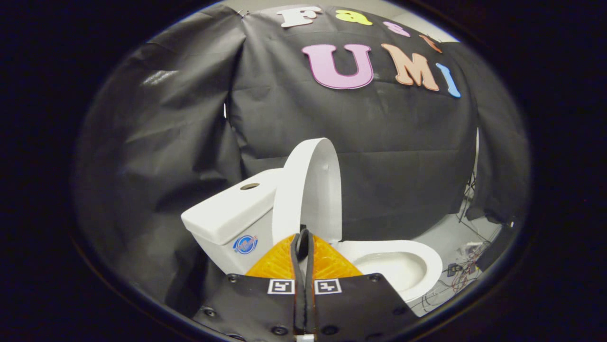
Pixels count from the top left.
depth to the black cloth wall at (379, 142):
24 inches
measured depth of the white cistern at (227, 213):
8 inches
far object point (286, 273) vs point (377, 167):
point (377, 167)
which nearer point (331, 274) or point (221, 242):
point (331, 274)
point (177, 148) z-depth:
12 inches
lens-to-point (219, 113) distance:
19 inches
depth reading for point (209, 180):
17 inches
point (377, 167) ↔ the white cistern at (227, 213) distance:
25 inches
